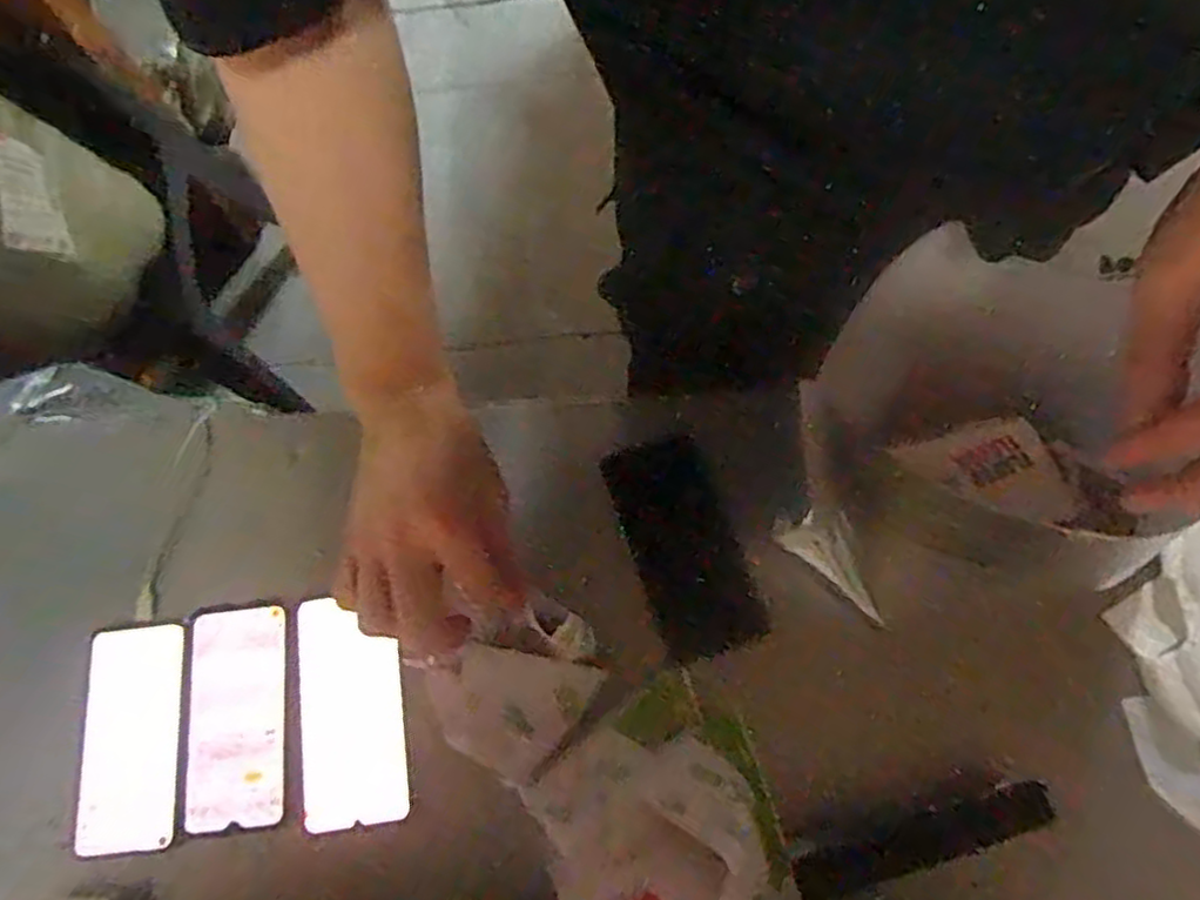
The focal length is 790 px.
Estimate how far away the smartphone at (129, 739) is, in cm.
57.0
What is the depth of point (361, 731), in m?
0.565
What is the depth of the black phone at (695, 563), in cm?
56.3
